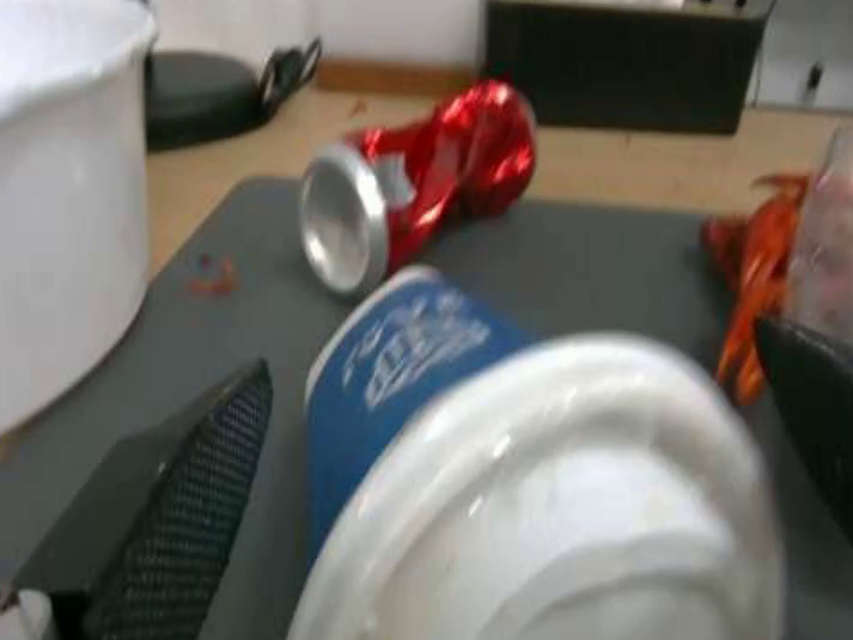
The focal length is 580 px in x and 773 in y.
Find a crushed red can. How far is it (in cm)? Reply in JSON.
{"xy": [383, 188], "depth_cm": 26.9}
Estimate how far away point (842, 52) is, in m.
2.482
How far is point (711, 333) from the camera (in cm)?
27.6
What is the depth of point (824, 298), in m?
0.211
